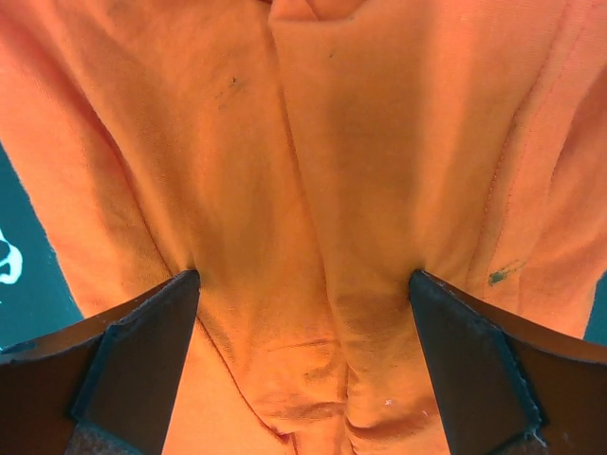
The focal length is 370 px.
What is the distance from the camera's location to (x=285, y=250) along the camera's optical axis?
14.5cm

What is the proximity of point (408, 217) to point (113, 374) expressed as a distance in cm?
10.1

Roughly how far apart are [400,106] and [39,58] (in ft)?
0.386

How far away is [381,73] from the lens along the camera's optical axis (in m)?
0.116

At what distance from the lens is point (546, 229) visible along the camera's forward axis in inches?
5.58

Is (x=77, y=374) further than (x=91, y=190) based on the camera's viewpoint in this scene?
No

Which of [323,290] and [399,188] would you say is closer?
[399,188]

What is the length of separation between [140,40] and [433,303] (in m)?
0.128

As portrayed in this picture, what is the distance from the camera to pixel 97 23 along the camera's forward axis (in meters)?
0.114

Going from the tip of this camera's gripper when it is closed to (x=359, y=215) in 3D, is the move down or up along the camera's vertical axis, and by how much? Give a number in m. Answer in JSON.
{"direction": "up", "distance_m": 0.025}

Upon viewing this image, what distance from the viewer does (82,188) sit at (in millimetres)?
132

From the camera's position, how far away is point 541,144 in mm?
126

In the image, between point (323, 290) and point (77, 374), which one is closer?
point (77, 374)

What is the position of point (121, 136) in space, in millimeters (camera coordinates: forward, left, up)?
(127, 64, 33)

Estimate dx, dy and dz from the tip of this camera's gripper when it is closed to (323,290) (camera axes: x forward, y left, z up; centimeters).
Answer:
(0.3, -0.9, -0.5)

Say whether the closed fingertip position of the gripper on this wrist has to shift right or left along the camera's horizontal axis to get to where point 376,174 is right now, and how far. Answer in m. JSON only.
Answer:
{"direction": "right", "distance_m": 0.025}

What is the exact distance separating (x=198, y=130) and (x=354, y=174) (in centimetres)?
5.6

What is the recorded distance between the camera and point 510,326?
8.8cm

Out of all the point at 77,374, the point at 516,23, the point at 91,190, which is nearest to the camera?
the point at 77,374

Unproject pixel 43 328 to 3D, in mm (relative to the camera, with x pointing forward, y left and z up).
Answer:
(177, 127, -47)

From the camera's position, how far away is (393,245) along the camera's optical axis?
137 mm

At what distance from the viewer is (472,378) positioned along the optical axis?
94 mm

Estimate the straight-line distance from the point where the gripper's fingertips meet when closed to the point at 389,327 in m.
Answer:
0.040

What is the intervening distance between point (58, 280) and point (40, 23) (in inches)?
4.20

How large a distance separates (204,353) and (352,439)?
82 mm

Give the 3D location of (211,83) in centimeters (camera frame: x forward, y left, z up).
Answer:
(12.3, 3.2, 4.9)

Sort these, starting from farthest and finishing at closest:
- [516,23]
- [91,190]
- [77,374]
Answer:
[91,190] > [516,23] > [77,374]
